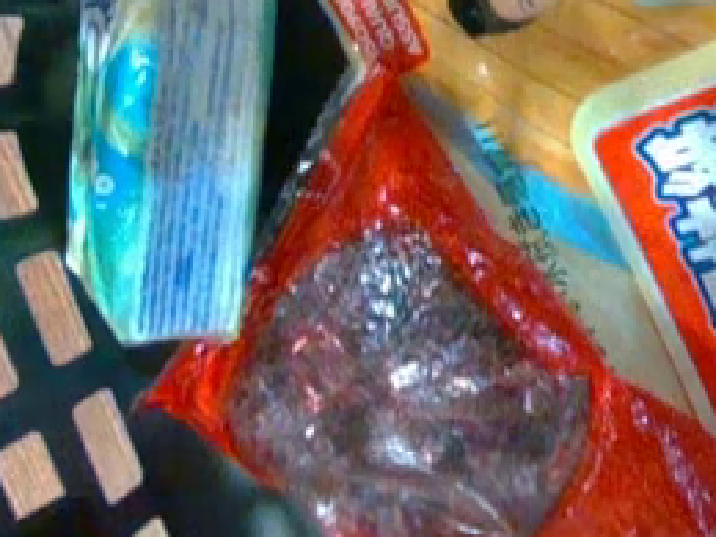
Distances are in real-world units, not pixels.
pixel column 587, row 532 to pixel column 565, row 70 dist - 8.8 centimeters
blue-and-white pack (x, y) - column 169, row 139
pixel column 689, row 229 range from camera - 16.5 centimeters
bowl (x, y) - bowl not found
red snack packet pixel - column 497, row 453
